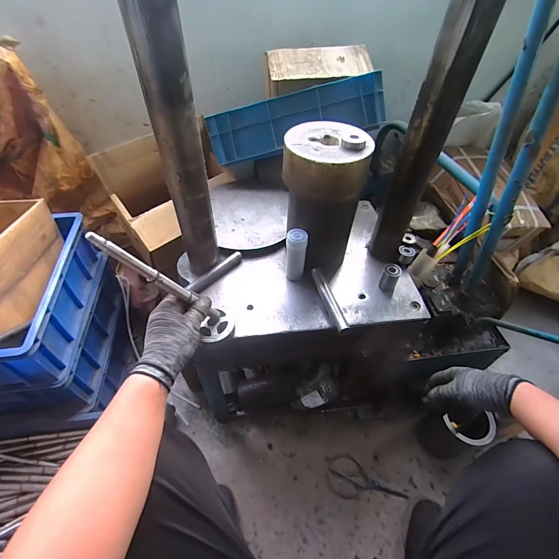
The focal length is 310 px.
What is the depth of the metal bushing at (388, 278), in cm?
63.3
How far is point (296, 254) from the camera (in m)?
0.603
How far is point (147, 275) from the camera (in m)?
0.447
